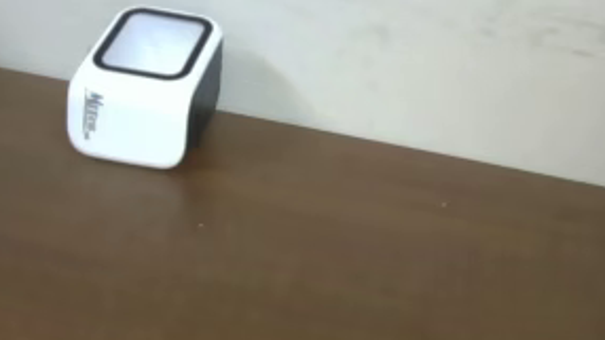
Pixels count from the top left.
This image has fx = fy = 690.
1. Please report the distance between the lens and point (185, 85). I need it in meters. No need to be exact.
0.52 meters.
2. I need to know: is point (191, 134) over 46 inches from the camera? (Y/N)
N.
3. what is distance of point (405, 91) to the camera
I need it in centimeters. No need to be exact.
61 centimeters.
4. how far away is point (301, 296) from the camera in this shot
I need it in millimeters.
411 millimeters.
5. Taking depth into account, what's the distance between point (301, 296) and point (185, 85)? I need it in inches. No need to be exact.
8 inches.
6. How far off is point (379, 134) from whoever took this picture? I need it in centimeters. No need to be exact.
63 centimeters.
